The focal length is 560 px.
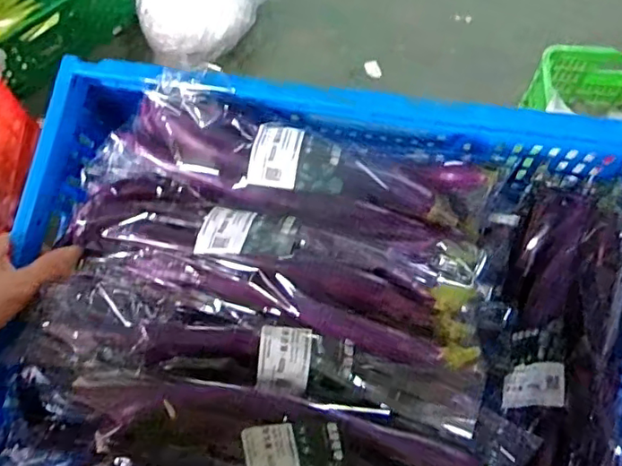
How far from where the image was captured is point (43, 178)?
0.53 metres

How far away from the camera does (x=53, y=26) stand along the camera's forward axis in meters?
1.78

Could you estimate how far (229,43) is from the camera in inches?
70.60

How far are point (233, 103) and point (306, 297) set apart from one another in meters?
0.20

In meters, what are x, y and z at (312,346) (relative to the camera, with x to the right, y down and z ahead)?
(0.001, 0.090, 0.448)

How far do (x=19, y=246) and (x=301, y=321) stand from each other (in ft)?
0.89

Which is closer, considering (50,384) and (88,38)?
(50,384)

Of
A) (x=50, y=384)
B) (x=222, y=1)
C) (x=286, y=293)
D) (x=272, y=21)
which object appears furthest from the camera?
(x=272, y=21)

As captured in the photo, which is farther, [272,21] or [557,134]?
[272,21]

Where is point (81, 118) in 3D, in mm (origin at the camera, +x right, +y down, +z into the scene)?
(-232, -115, 567)

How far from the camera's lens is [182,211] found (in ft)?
1.64

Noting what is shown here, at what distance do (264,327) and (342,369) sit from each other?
0.236ft

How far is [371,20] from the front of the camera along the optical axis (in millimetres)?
2035

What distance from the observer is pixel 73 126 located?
1.822 feet

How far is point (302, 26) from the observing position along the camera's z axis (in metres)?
2.01

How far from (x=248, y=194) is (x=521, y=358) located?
0.966 ft

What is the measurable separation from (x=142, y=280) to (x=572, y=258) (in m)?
0.39

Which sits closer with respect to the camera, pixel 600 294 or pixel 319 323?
pixel 319 323

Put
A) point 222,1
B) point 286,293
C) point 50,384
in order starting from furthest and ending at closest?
1. point 222,1
2. point 50,384
3. point 286,293

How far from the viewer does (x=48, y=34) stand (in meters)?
1.78

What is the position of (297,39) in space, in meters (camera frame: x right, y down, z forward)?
(-0.049, -0.680, 1.982)

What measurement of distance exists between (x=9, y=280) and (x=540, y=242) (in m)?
0.48

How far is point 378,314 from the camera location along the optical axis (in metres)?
0.45
